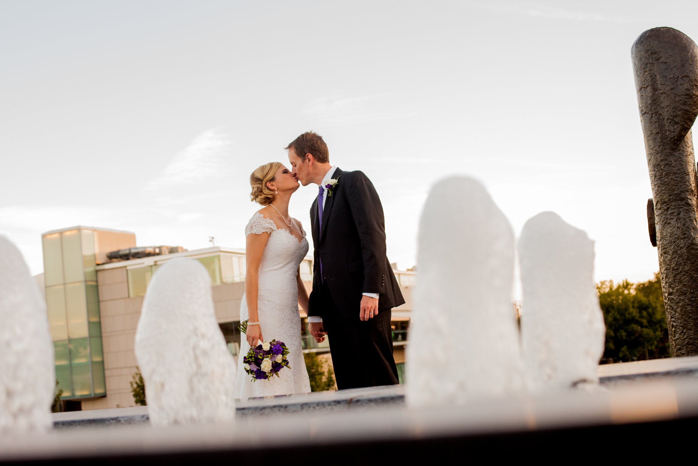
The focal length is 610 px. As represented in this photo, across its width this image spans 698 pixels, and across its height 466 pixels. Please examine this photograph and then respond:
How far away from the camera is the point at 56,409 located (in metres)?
37.3

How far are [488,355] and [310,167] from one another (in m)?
3.74

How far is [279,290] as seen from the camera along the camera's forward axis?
16.4 feet

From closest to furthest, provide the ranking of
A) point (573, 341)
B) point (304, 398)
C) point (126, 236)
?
1. point (573, 341)
2. point (304, 398)
3. point (126, 236)

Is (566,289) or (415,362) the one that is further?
(566,289)

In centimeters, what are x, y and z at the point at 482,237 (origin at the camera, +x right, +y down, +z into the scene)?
(31, 1, 142)

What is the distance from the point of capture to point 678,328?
5422mm

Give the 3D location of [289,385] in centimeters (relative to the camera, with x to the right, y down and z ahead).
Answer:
(-47, 122, 482)

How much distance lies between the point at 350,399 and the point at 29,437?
4.30ft

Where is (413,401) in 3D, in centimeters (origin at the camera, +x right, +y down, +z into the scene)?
(14, 38, 136)

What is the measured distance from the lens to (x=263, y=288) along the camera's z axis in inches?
198

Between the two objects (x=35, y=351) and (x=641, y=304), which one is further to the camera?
(x=641, y=304)

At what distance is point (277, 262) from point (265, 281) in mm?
192

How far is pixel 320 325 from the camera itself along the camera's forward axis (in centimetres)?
470

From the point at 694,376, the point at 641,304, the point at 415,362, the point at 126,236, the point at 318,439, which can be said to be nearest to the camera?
the point at 318,439

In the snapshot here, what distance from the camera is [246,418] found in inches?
84.6

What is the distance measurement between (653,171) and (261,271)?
3.72m

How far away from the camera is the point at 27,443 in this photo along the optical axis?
1119 mm

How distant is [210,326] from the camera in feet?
5.92

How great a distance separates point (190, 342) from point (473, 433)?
107 cm

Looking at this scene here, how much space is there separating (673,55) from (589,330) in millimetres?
4782

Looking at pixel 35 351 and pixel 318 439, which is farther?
pixel 35 351

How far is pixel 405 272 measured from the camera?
2089 inches
